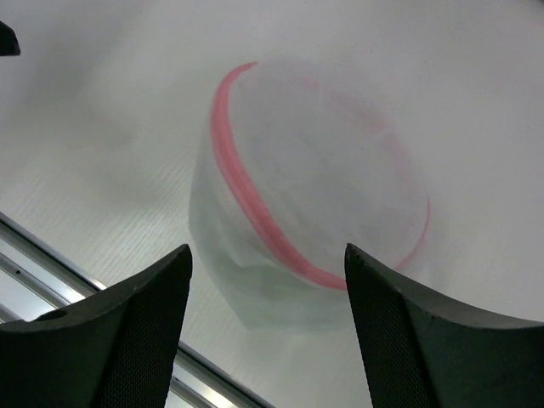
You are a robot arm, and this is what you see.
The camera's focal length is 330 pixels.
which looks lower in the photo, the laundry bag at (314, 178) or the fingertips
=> the fingertips
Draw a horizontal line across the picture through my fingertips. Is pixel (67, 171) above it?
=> yes
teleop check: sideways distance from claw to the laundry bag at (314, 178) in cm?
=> right by 3.9
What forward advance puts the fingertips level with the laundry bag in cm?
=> 11.3
